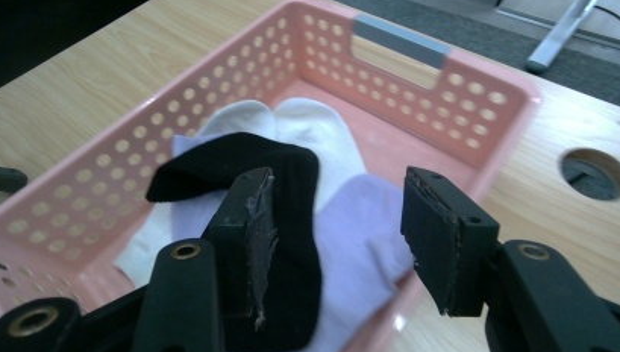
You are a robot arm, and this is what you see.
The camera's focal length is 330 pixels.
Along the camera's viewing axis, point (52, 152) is 32.0 cm out.
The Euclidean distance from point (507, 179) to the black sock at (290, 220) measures 17.6 cm.
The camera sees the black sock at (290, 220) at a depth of 23.6 cm.
